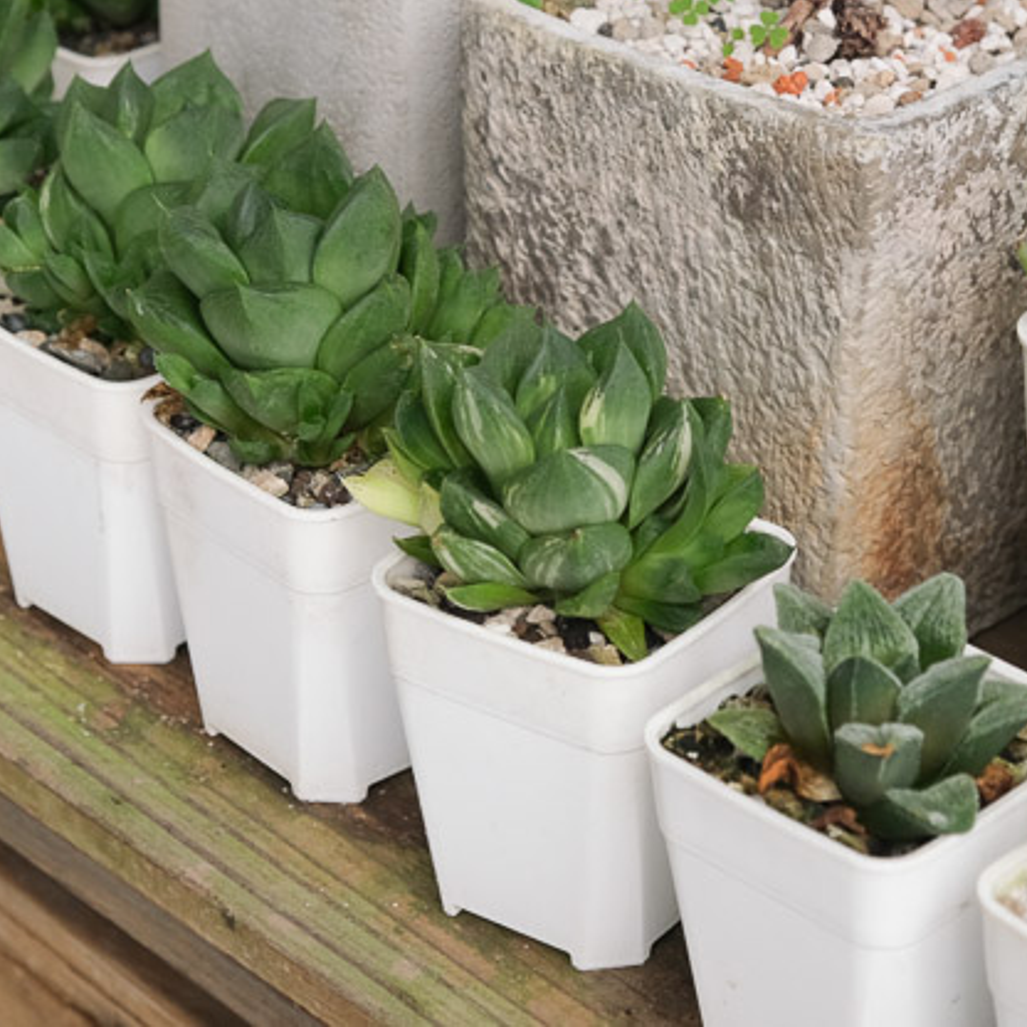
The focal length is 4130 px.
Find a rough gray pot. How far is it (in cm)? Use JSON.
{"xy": [815, 253], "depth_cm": 78.2}
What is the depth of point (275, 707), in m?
0.792
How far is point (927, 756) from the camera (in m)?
0.696
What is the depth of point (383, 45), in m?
0.848
